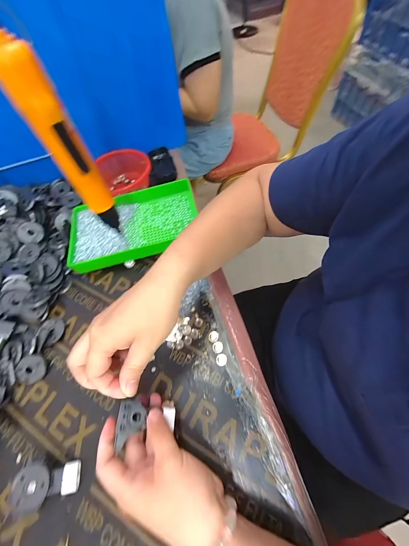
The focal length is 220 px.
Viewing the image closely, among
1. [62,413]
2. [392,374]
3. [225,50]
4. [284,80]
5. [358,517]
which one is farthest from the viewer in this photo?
[284,80]

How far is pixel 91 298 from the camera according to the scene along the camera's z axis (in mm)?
396

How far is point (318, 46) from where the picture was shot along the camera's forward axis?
0.777 metres

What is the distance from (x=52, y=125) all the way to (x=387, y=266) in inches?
12.75

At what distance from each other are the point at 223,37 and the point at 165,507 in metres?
0.925

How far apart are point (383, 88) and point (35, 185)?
184.8 centimetres

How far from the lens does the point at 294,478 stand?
0.851 feet

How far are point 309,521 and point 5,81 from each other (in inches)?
20.08

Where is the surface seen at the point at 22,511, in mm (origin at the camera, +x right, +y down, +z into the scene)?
(-203, 266, 248)

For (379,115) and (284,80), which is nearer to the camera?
(379,115)

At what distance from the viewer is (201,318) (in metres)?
0.361

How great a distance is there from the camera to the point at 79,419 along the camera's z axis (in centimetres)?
30.8

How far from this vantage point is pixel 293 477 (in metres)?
0.260

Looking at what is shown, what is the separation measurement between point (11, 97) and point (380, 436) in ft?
1.463

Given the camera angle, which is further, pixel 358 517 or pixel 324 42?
pixel 324 42

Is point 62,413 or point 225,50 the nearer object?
point 62,413

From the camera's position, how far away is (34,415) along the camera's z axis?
12.39 inches

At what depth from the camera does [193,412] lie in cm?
29.9

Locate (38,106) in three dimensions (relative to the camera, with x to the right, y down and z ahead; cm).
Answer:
(-14.4, -14.4, 19.3)

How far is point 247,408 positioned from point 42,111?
0.392 meters

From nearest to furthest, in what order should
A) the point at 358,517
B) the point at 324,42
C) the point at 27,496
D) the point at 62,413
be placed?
the point at 27,496 < the point at 62,413 < the point at 358,517 < the point at 324,42

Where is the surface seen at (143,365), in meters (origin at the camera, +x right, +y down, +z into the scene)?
(-0.061, 0.093, 0.223)

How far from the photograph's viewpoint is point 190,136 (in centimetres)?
81.5
